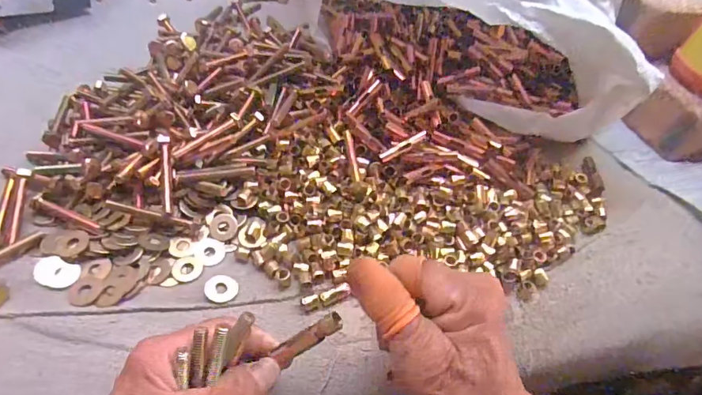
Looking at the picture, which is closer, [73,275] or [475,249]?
[73,275]

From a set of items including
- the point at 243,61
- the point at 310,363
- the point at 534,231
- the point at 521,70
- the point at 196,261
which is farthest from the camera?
the point at 521,70

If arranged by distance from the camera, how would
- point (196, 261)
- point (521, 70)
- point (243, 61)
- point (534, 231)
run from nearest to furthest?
point (196, 261)
point (534, 231)
point (243, 61)
point (521, 70)

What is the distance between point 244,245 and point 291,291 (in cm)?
5.3

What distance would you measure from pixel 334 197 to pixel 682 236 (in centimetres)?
27.8

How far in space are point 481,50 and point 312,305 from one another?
312mm

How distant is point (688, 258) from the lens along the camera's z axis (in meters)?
0.35

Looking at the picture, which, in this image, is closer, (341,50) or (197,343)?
(197,343)

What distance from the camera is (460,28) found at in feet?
1.60

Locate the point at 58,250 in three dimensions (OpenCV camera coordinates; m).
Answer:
(-0.203, 0.036, 0.305)

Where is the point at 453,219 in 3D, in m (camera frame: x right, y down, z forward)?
(0.080, 0.017, 0.355)

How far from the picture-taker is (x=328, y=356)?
28.8 centimetres

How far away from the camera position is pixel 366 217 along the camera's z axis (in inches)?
13.10

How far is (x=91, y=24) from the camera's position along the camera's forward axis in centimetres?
52.0

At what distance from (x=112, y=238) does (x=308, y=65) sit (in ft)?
0.73

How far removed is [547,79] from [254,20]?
349 millimetres

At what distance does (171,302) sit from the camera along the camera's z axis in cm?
29.7

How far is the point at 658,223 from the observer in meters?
0.38

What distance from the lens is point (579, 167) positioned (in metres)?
0.42

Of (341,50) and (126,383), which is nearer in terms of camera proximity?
(126,383)

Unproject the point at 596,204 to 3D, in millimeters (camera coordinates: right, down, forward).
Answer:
(210, 6, 393)

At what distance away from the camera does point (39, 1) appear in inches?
19.26

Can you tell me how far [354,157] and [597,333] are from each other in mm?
216
